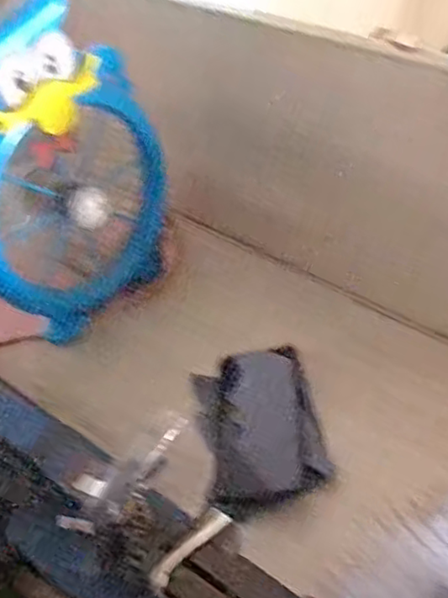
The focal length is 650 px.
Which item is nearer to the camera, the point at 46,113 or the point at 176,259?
the point at 46,113

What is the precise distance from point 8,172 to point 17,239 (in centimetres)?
6.7

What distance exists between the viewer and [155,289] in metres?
0.740

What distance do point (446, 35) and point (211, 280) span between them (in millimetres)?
2200

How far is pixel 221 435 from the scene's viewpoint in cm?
59.1

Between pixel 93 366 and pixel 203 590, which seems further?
pixel 93 366

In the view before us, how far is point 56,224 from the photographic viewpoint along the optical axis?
2.139 feet

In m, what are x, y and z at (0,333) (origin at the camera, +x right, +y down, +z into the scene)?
(-0.272, 0.042, 0.790)

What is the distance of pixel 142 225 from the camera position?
0.727m

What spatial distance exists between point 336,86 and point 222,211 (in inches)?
7.09

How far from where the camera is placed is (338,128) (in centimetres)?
71.1

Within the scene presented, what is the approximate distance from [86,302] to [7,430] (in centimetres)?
26.1

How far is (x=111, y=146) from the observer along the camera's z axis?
25.96 inches

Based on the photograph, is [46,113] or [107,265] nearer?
[46,113]

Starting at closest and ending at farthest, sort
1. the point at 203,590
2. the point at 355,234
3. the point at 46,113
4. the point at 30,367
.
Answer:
the point at 203,590, the point at 46,113, the point at 30,367, the point at 355,234

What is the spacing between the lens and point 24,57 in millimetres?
552

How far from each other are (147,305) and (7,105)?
0.263 metres

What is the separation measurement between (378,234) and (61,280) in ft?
1.145

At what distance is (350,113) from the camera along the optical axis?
70.2 cm

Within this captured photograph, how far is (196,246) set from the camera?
29.59 inches

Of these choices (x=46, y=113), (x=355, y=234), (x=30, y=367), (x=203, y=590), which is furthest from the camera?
(x=355, y=234)

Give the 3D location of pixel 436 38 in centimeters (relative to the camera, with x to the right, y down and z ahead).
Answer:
(79.2, -96.7, 247.6)

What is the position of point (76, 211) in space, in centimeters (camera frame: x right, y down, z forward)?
(-14.0, -8.2, 62.0)
